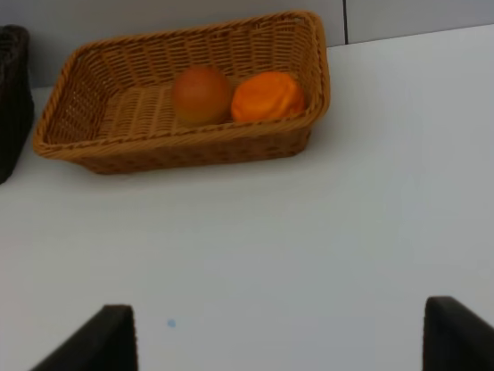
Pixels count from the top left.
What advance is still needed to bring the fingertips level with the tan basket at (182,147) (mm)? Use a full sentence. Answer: In the gripper's forward direction, the gap from the tips to the tan basket at (182,147) measures 389 mm.
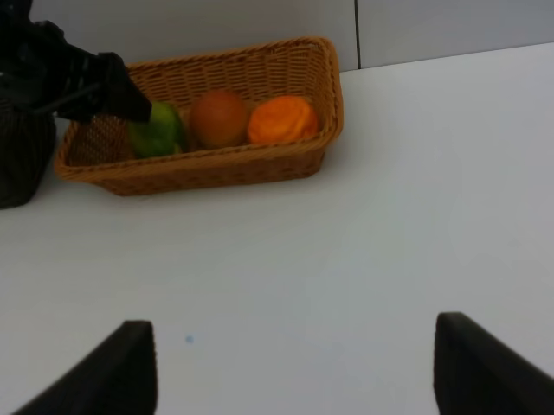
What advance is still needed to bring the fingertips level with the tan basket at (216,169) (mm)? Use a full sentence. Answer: In the gripper's forward direction, the gap from the tips to the tan basket at (216,169) measures 392 mm.
